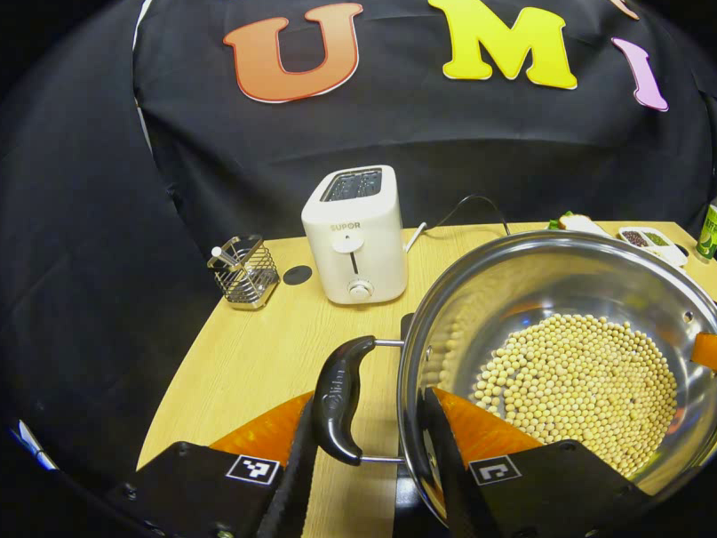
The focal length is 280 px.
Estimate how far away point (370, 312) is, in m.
0.381
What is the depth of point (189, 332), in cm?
60.9
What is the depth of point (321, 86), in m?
0.448
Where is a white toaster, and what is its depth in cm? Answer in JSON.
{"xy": [352, 212], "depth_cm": 30.7}
